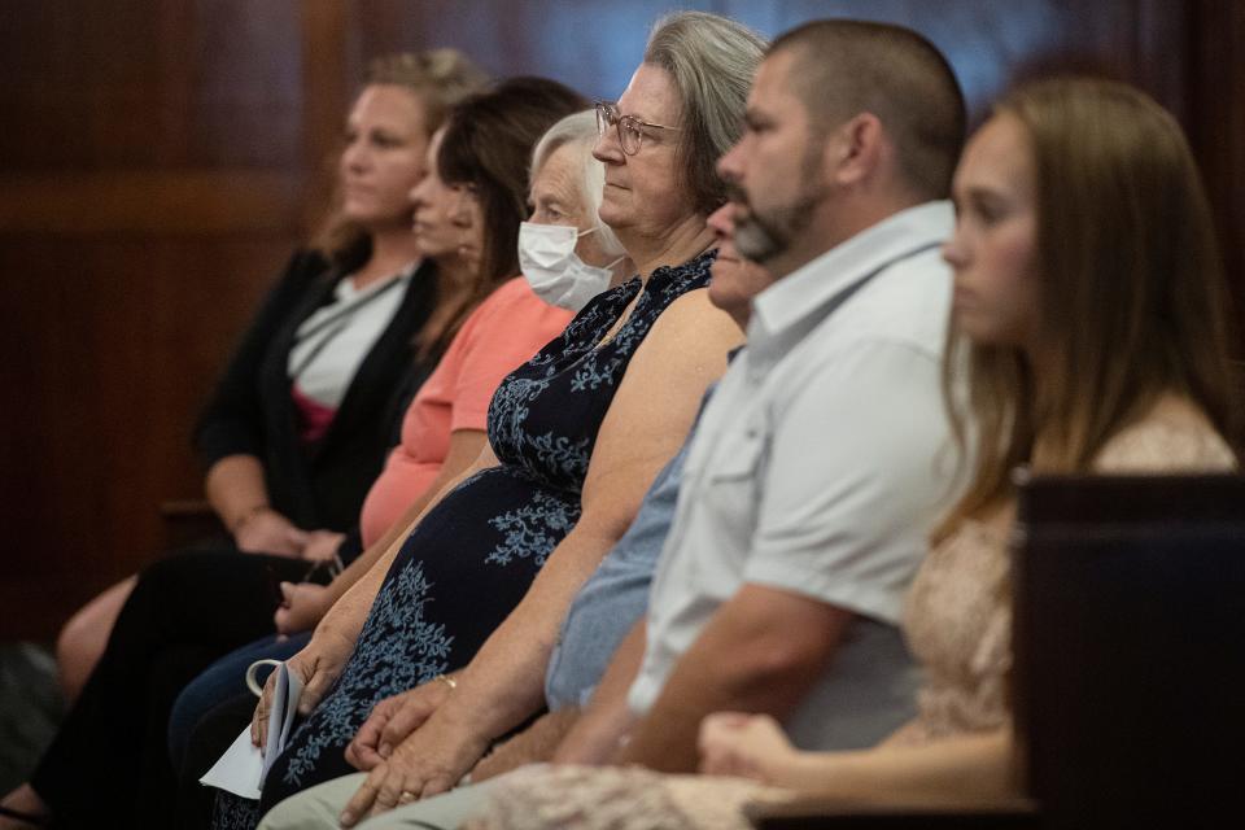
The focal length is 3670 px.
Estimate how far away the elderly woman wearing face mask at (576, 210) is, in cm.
594.9
